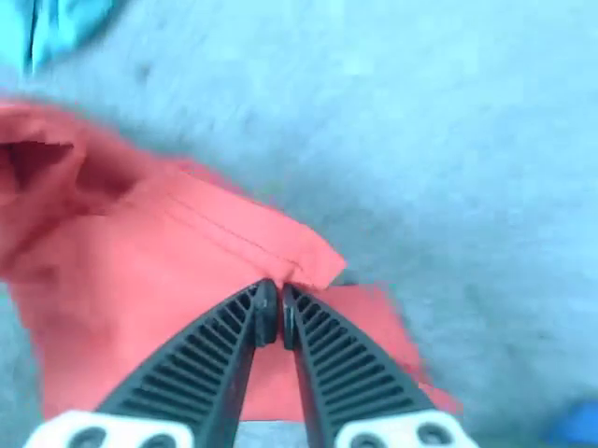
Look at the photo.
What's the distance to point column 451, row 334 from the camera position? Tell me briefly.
Measured from the camera, point column 451, row 334 is 27.3 cm away.
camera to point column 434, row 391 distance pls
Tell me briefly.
Looking through the camera, point column 434, row 391 is about 26.2 cm away.
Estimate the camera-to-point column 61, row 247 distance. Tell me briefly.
From the lens, point column 61, row 247 is about 22.8 cm away.
